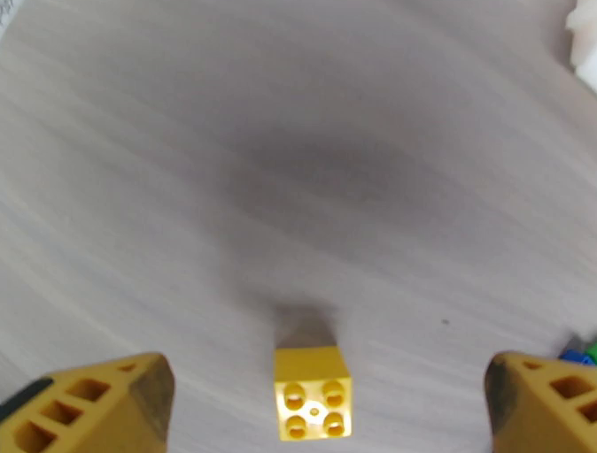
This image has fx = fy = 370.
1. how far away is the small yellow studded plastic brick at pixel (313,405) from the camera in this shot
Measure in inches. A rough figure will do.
5 in
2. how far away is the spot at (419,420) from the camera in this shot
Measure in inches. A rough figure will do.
7 in
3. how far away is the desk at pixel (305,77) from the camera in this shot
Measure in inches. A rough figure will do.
7 in
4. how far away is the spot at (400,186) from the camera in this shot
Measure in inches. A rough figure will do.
7 in
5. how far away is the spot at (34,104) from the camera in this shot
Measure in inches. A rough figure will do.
6 in
